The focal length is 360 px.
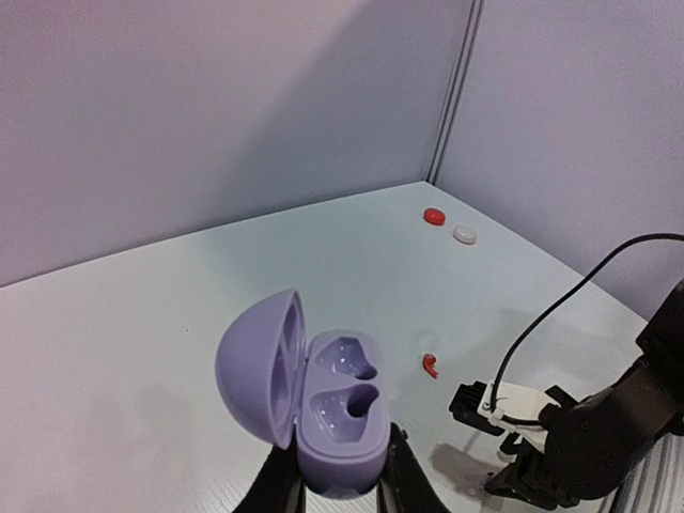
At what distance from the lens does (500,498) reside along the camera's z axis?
28.9 centimetres

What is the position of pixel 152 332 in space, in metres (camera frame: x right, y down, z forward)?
(-0.227, 0.099, 0.397)

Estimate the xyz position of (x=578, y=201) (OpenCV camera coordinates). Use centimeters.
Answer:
(55.9, -11.7, 72.0)

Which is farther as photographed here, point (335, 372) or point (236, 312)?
point (236, 312)

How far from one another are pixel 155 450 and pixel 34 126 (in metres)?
0.408

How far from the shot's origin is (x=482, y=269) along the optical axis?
64.6cm

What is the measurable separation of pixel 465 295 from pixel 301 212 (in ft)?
1.126

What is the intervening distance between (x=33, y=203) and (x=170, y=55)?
0.278 metres

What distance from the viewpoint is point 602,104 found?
610 mm

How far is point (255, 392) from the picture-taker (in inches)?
2.68

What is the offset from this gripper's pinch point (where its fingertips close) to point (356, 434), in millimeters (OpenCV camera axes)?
(4, -12, -19)

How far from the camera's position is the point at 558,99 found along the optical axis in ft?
2.252

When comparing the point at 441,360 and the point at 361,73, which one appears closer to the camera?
the point at 441,360

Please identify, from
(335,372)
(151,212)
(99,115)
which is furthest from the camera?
(151,212)

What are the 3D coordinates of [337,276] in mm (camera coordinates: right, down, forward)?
(-3, 38, 554)

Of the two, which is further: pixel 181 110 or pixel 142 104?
pixel 181 110

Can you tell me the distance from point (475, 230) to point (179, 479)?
73.1cm

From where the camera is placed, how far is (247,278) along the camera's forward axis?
51.5 centimetres

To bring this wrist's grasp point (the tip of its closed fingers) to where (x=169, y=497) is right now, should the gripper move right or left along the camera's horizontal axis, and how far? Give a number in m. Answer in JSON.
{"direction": "left", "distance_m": 0.149}

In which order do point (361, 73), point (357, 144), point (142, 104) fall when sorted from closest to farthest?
point (142, 104), point (361, 73), point (357, 144)

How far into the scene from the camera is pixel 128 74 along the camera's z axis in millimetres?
386

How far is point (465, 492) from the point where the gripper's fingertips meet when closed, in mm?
303

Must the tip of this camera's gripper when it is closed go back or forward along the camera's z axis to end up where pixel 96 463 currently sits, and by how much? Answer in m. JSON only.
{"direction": "forward", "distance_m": 0.156}

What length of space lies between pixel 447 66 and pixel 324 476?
0.947 meters

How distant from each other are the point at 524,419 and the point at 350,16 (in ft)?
2.133

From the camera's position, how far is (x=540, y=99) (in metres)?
0.722

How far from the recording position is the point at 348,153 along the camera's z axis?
75.4cm
